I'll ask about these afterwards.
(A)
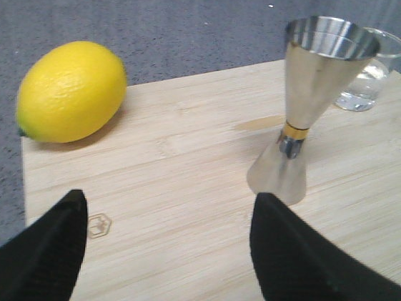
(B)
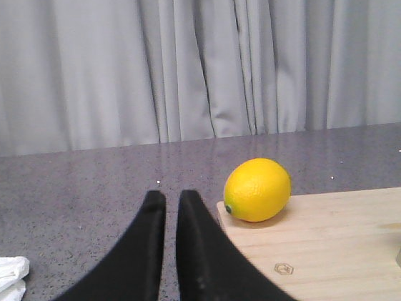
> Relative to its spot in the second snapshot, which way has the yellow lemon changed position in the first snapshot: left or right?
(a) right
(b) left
b
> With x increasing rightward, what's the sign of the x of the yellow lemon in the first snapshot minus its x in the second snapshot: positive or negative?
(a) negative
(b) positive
a
